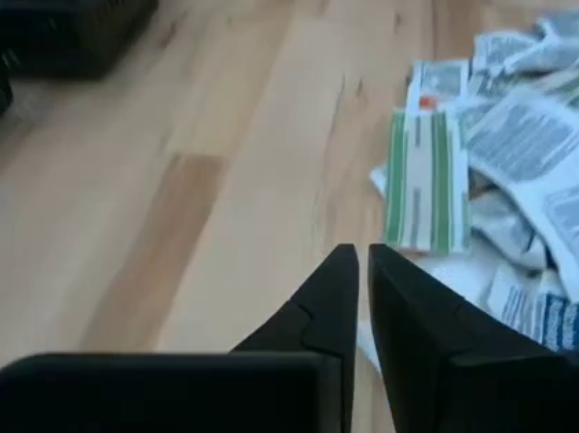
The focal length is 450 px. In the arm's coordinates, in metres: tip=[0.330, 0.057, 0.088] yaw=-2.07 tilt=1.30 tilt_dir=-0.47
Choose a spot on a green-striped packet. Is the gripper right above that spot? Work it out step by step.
Green-striped packet: pixel (427, 179)
Going straight down, the gripper lands at: (372, 388)
Offset right in the picture ≈ 0.031 m
Offset up in the picture ≈ 0.079 m
Picture right, in the arm's axes = (cos(yaw), sin(yaw)) = (cos(-2.07), sin(-2.07)) = (-0.479, -0.878)
Picture up, in the arm's axes = (-sin(yaw), cos(yaw)) = (0.878, -0.479)
Move = offset right × picture right + offset up × picture up = 0.031 × (-0.479, -0.878) + 0.079 × (0.878, -0.479) = (0.055, -0.065) m
Target = tip + move = (0.330, 0.057) + (0.055, -0.065) = (0.385, -0.008) m
Length of the move = √(0.055² + (-0.065)²) = 0.085 m
Lined up (within 0.02 m)? 0.085 ≥ 0.02, so no
